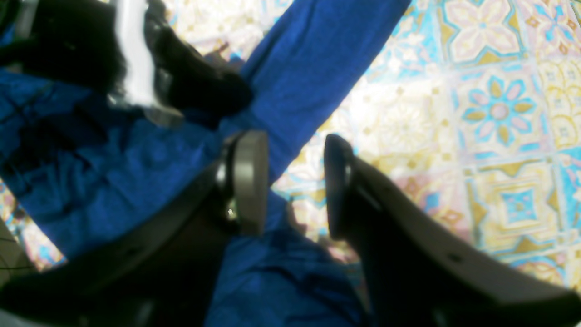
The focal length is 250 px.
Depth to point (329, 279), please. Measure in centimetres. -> Roughly 21.7 centimetres
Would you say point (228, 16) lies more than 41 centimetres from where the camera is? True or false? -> False
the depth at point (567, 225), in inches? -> Roughly 8.6 inches
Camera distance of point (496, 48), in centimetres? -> Roughly 24.6 centimetres
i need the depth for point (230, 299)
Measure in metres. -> Roughly 0.226 metres
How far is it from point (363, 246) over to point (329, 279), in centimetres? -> Roughly 14.9 centimetres
